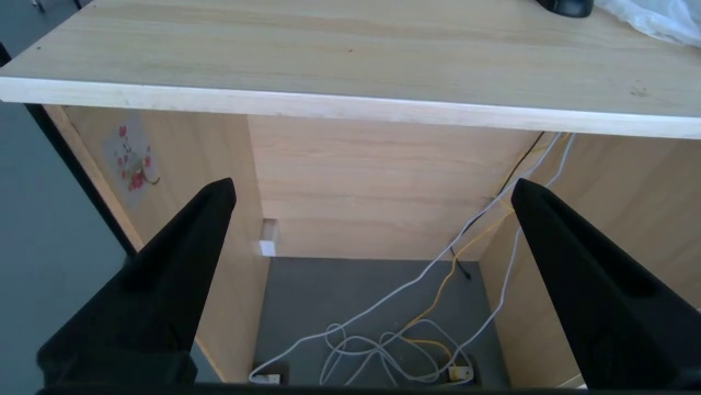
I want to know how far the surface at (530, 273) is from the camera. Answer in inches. 37.5 inches
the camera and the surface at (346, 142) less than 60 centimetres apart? Nope
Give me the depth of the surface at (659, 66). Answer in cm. 30.4 centimetres
